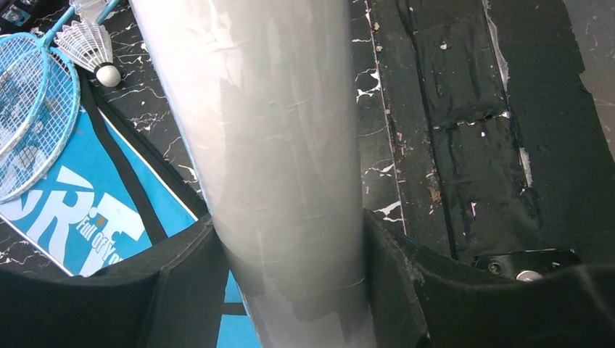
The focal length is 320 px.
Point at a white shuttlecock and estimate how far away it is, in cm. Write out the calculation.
Position in the image: (82, 40)
Edge pixels: (81, 66), (107, 33)
Apparent size = sqrt((107 - 81)^2 + (66 - 33)^2) = 42 px
Real size: about 5.6 cm
Depth = focal length * real size / apparent size = 320 * 5.6 / 42 = 42.7 cm
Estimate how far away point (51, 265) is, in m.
0.40
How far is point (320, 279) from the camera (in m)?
0.10
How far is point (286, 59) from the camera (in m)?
0.08
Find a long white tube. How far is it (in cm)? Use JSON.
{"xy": [250, 56], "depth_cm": 7.4}
